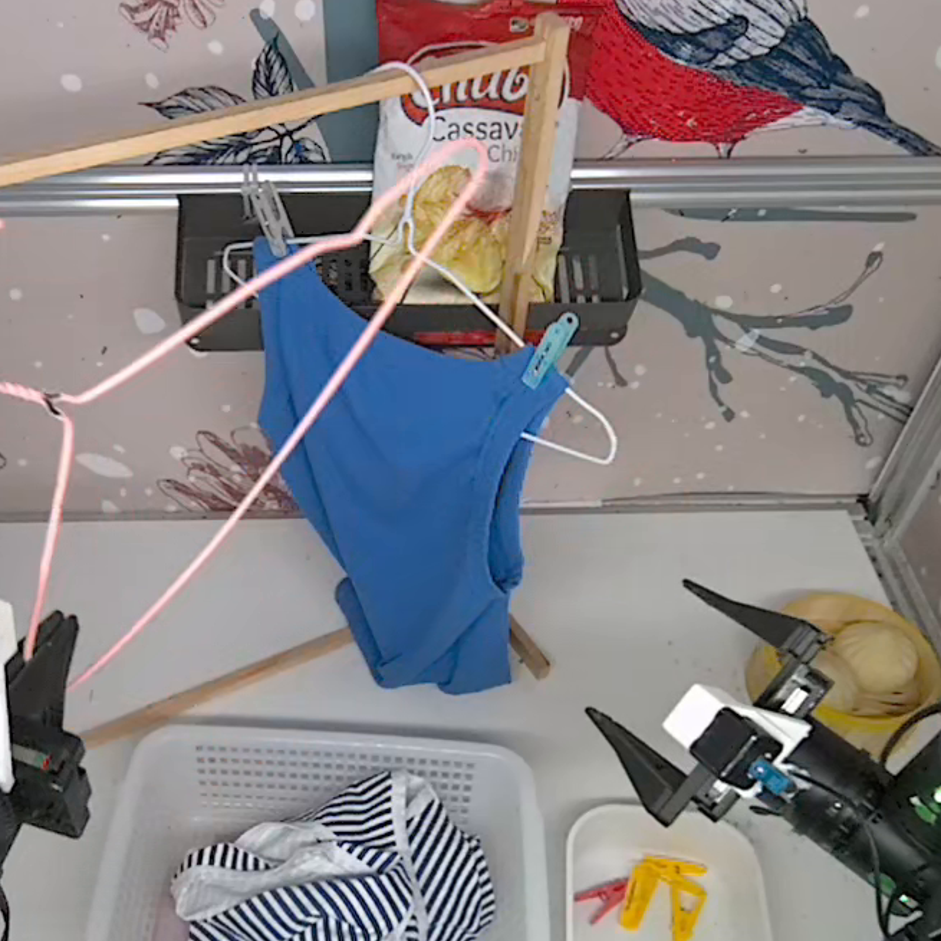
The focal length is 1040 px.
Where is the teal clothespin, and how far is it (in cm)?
(550, 345), 70.9 cm
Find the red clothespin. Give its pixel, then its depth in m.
(606, 897), 0.922 m
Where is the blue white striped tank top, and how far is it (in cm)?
(355, 910), 77.7 cm
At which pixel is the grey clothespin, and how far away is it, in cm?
(279, 232), 81.7 cm
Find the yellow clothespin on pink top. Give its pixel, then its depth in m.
(687, 895), 0.934 m
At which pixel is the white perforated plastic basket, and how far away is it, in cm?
(171, 789), 92.1 cm
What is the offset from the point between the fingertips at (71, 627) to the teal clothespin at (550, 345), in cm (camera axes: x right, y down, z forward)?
28.7, -18.8, 15.1
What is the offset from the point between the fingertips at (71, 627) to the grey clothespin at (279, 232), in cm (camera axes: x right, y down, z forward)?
9.7, -30.3, 25.9
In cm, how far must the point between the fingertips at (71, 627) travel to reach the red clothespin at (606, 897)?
58.2
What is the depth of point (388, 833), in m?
0.85
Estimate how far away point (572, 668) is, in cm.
109.0
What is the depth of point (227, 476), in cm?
124.8
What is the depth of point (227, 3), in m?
0.87
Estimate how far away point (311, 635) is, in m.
1.11
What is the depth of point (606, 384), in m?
1.19
